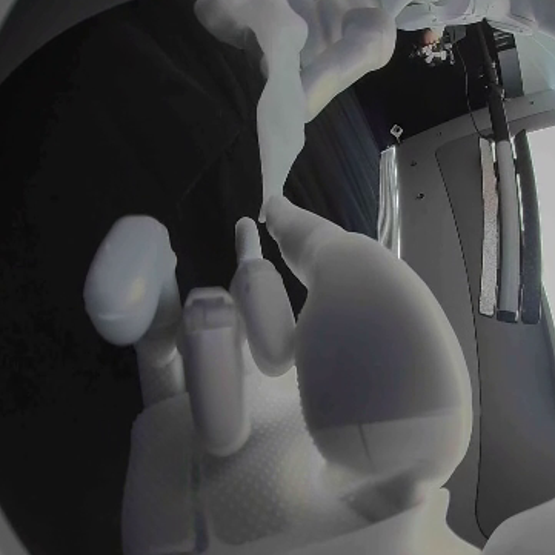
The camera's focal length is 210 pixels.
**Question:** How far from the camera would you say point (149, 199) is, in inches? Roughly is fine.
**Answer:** 21 in

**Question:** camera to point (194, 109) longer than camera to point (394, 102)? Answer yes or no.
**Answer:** no

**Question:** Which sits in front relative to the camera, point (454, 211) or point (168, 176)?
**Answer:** point (168, 176)

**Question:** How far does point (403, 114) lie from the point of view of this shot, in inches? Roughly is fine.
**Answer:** 82 in

